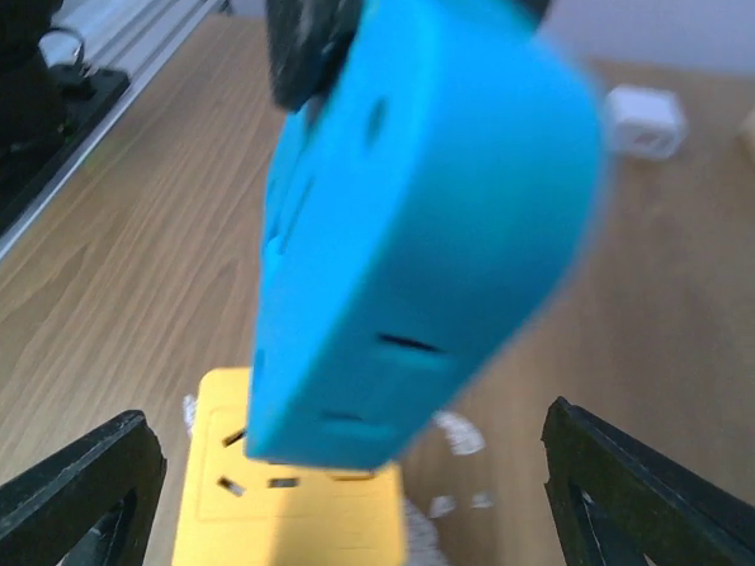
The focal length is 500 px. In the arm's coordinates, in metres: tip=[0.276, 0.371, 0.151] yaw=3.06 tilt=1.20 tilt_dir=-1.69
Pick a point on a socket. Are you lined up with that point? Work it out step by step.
Socket: pixel (256, 515)
Going straight down, the gripper lands at: (353, 437)
Error right in the image ~ -0.021 m
Error up in the image ~ -0.001 m
Image right, in the arm's axes = (cos(yaw), sin(yaw)) = (cos(3.06), sin(3.06)) = (-0.997, 0.082)
Image up, in the arm's axes = (-sin(yaw), cos(yaw)) = (-0.082, -0.997)
Move = error right * image right + error up * image up = -0.021 * (-0.997, 0.082) + (-0.001) * (-0.082, -0.997) = (0.021, -0.001) m
New position = tip + move = (0.276, 0.371) + (0.021, -0.001) = (0.297, 0.370) m
Length of the move = sqrt(0.021**2 + (-0.001)**2) = 0.021 m
Lined up (within 0.02 m)? 0.021 >= 0.02, so no
